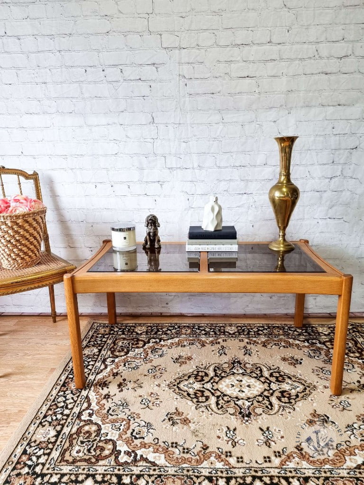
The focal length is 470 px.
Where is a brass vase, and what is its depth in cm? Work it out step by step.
Location: (284, 193)
Edge pixels: (281, 250), (286, 136)
Size in pixels = √((286 - 281)² + (250 - 136)²) = 114 px
True size ≈ 49.0 cm
Depth = focal length × true size / size in pixels = 470 × 49.0 / 114 = 202.0 cm
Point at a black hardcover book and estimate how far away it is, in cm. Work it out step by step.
Location: (212, 233)
Edge pixels: (188, 233), (236, 233)
Size in pixels = 236 - 188 = 48 px
True size ≈ 20.8 cm
Depth = focal length × true size / size in pixels = 470 × 20.8 / 48 = 203.7 cm
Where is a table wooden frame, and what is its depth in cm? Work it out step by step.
Location: (211, 286)
Edge pixels: (66, 291), (349, 297)
Size in pixels = √((349 - 66)² + (297 - 291)²) = 283 px
True size ≈ 108.5 cm
Depth = focal length × true size / size in pixels = 470 × 108.5 / 283 = 180.2 cm
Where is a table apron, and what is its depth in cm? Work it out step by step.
Location: (208, 285)
Edge pixels: (72, 282), (341, 285)
Size in pixels = √((341 - 72)² + (285 - 282)²) = 269 px
True size ≈ 103.1 cm
Depth = focal length × true size / size in pixels = 470 × 103.1 / 269 = 180.1 cm
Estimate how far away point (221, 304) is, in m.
2.462
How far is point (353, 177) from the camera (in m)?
2.273
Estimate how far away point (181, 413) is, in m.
1.744
